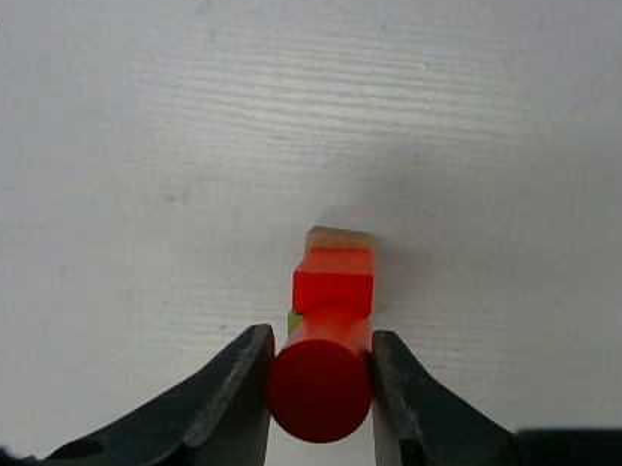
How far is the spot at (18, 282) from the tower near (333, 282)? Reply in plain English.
Straight-line distance, the spot at (18, 282) to the tower near (333, 282): 168 millimetres.

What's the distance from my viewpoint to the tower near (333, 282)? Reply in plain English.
Looking through the camera, the tower near (333, 282) is about 174 millimetres away.

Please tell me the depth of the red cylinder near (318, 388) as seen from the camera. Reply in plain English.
The z-distance from the camera to the red cylinder near (318, 388) is 131 millimetres.

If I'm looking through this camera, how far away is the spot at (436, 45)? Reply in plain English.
In this image, the depth of the spot at (436, 45) is roughly 233 millimetres.

